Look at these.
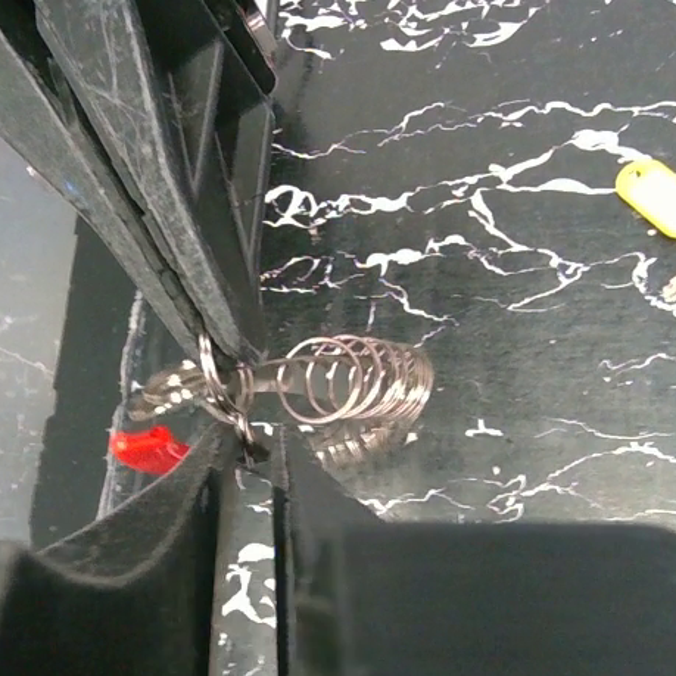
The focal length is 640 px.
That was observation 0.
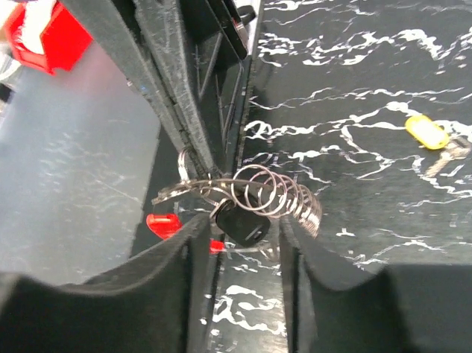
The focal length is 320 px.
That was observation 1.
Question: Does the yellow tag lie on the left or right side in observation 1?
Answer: right

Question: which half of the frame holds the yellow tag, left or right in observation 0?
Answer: right

